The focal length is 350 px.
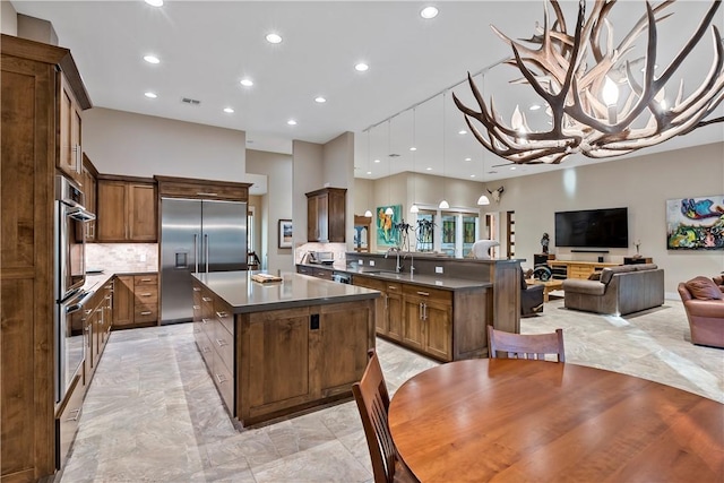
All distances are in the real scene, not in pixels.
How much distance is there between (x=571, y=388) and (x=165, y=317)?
572cm

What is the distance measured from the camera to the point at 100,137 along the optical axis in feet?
18.0

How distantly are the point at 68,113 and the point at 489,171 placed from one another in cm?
1021

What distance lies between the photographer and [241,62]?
4133mm

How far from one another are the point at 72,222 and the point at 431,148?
7000 mm

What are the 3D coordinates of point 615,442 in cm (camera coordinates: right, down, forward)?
(75, 60, 104)

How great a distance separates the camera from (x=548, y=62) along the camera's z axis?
205 cm

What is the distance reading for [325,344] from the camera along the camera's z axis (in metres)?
2.77

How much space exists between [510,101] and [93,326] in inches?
234

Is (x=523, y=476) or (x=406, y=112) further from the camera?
(x=406, y=112)

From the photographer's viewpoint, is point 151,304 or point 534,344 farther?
point 151,304

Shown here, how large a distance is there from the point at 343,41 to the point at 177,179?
137 inches

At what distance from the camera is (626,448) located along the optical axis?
39.7 inches

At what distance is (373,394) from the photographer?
129 centimetres

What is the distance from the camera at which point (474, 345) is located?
3896 millimetres

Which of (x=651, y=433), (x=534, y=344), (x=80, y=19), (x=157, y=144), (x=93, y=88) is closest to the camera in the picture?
(x=651, y=433)

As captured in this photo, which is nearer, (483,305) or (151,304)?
(483,305)

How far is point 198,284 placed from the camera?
4.02 metres

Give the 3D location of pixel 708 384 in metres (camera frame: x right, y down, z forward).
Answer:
(3.26, 1.34, 3.29)

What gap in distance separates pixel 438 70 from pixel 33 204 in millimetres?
4102

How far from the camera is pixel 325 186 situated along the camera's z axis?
748cm

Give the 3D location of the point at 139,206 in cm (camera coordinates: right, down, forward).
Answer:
(-351, -55, 552)

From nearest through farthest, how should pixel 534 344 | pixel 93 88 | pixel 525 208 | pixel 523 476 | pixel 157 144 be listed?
pixel 523 476 → pixel 534 344 → pixel 93 88 → pixel 157 144 → pixel 525 208
